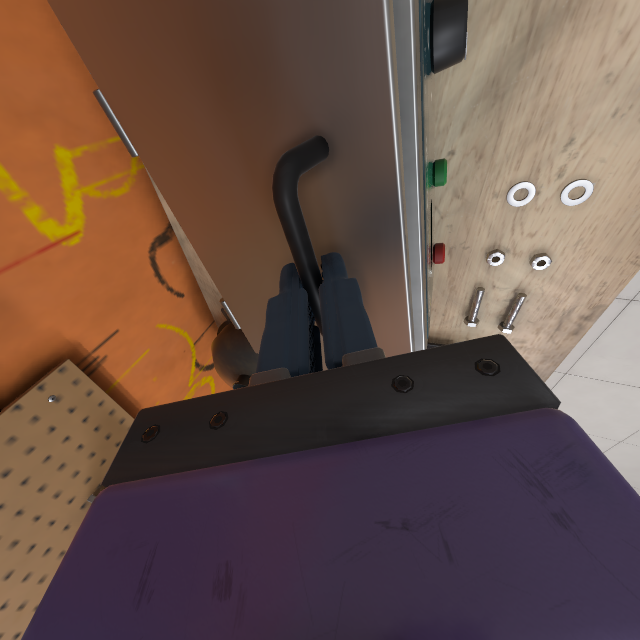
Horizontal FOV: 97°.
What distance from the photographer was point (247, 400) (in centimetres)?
6.8

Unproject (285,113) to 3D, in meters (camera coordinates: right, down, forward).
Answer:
(-0.015, -0.089, 0.120)

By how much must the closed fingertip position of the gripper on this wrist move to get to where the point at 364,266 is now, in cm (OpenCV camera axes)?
(2.6, -0.8, 0.1)

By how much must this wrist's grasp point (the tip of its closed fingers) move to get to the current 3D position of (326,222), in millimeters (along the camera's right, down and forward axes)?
(5, -30, -6)

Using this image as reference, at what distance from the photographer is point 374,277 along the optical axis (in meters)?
0.154

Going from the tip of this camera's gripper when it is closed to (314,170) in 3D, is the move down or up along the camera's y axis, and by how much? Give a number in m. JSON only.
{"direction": "up", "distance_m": 0.048}

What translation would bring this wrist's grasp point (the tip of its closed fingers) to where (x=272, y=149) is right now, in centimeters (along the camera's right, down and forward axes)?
(-2.1, -6.0, -1.8)

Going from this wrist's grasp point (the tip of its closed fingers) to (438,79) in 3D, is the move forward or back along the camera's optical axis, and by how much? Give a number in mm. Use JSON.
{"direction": "forward", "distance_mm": 92}

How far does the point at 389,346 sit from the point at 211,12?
181 mm

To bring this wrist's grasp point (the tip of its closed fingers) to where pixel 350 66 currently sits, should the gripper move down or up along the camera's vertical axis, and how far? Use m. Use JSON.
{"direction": "up", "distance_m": 0.067}

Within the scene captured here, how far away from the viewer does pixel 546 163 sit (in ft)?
0.850

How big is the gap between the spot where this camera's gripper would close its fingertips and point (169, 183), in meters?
0.128

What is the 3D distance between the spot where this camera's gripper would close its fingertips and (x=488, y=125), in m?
0.243

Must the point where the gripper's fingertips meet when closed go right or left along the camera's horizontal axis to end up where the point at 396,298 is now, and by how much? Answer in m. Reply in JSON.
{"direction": "right", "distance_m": 0.045}

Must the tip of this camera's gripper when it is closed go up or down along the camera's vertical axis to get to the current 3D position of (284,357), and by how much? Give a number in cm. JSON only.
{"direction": "down", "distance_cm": 3.4}

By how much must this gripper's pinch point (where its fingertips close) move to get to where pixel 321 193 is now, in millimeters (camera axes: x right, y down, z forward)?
(2, -40, -16)

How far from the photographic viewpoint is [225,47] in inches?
4.50

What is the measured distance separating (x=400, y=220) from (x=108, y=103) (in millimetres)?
190

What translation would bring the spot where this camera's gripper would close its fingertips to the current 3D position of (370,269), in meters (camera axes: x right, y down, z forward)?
(0.029, -0.006, 0.000)

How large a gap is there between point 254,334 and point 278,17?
222 mm
